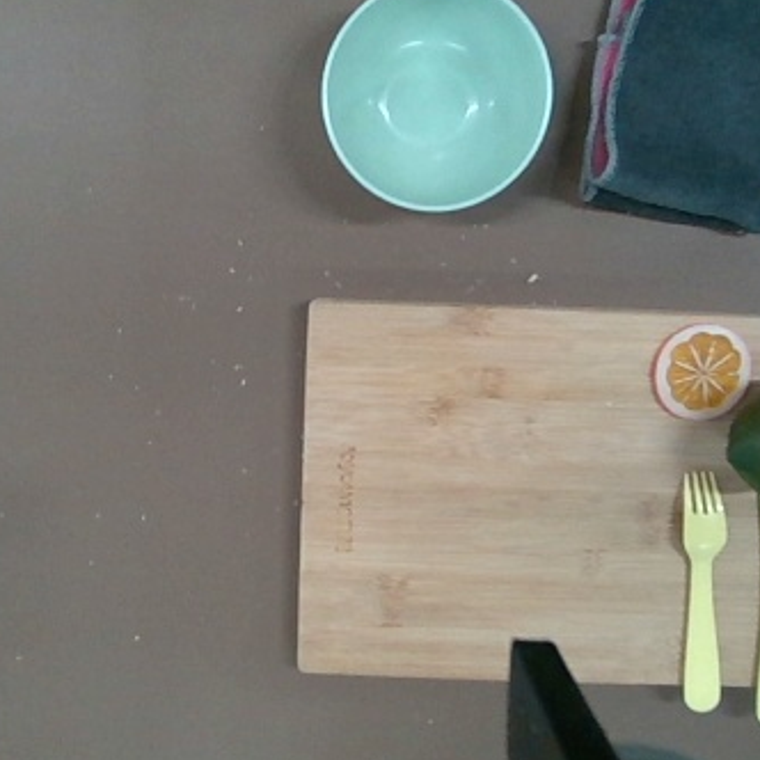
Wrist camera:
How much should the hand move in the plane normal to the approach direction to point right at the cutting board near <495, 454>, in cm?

You'd move 12.3 cm to the right and 5.3 cm down.

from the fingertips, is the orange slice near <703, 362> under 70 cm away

yes

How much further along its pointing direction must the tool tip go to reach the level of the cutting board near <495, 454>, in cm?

36.5 cm.

